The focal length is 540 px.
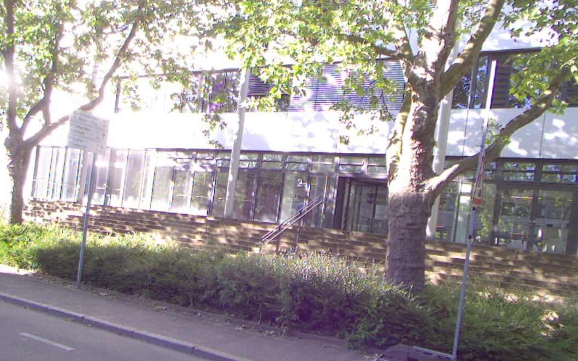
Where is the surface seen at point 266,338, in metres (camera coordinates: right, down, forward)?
(-0.35, 2.41, 8.37)

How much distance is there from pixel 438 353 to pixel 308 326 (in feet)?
6.65

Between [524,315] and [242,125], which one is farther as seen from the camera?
[242,125]

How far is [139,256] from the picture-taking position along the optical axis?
38.4 feet

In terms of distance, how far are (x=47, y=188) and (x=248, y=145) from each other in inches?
558

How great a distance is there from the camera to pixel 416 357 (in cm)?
722

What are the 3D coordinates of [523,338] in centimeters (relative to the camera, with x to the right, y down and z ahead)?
(321, 210, 755)

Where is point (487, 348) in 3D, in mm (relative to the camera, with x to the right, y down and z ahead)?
(2693, 2214, 7435)

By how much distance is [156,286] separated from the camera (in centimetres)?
1025

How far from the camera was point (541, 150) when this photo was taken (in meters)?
19.6

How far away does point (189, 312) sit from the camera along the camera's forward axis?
9599 millimetres

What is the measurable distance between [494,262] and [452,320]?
25.3ft

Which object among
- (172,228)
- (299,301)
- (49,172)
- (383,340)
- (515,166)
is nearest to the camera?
(383,340)

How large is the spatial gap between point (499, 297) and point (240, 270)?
4440 mm

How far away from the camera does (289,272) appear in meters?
9.19

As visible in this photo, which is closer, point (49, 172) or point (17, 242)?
point (17, 242)

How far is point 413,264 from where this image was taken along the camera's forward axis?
344 inches

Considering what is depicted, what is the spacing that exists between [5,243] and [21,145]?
2487mm

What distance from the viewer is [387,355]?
7318mm

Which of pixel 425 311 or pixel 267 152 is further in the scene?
pixel 267 152

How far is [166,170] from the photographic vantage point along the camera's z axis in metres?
28.2

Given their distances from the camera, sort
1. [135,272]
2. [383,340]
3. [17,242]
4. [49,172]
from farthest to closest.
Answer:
[49,172], [17,242], [135,272], [383,340]

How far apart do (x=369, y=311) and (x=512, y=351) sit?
77.9 inches
